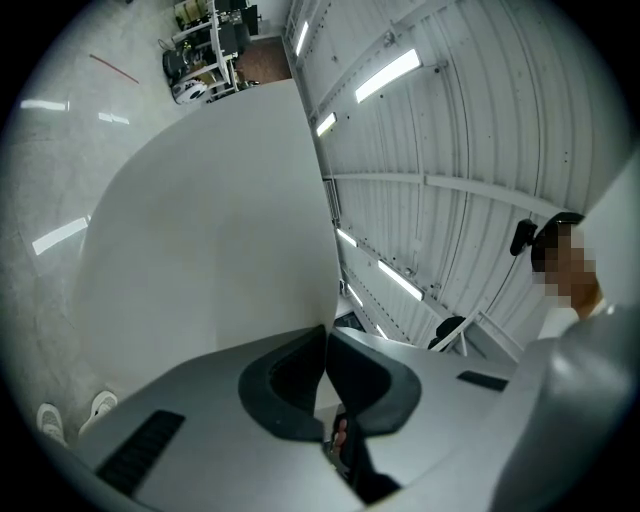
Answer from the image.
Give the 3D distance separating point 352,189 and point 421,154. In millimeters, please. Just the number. 2381
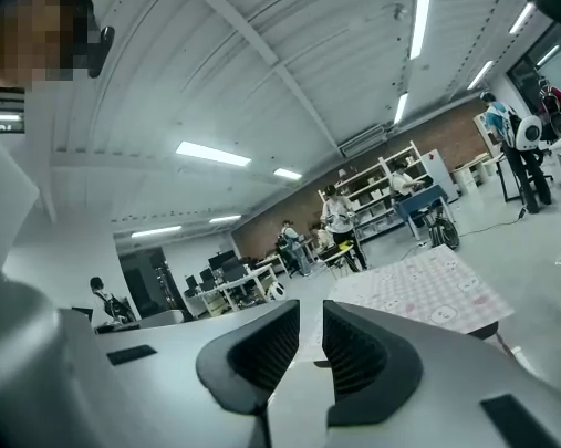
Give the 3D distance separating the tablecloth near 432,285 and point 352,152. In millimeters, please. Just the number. 5254
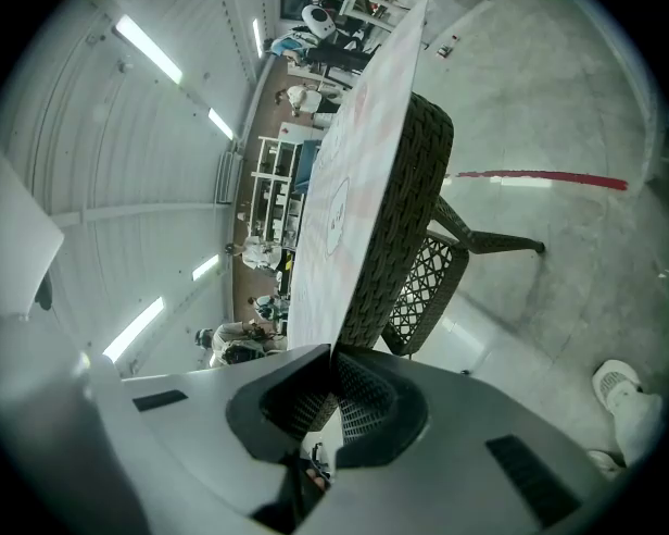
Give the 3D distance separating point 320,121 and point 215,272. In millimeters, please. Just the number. 5692
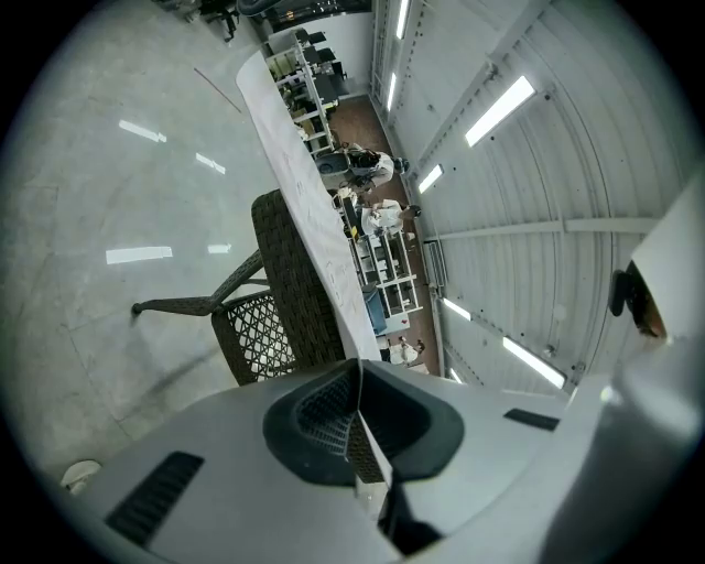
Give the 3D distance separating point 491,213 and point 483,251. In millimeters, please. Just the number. 852
